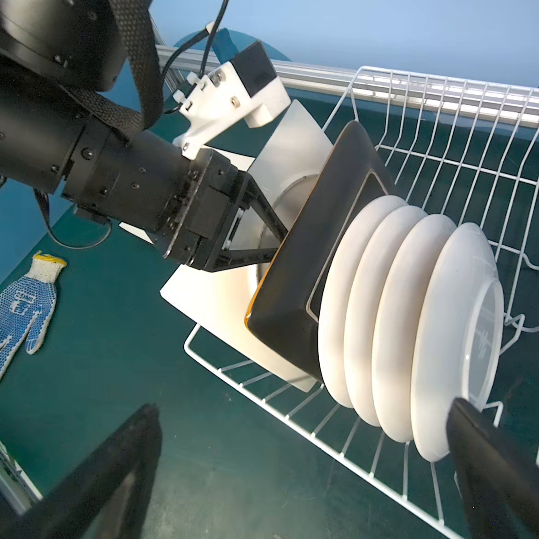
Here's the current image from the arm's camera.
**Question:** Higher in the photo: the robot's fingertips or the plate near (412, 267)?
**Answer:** In the photo, the plate near (412, 267) appears higher than the robot's fingertips.

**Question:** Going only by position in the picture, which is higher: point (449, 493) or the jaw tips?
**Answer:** The jaw tips are higher in the picture.

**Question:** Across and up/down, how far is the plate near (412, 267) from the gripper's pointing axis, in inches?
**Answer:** In the gripper's frame, pointing the fingers straight at the plate near (412, 267) calls for a shift of 3.6 inches to the right and 1.4 inches down.

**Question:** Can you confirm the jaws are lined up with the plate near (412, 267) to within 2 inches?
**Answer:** Nope

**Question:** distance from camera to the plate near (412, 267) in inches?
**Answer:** From the lens, the plate near (412, 267) is about 9.2 inches away.

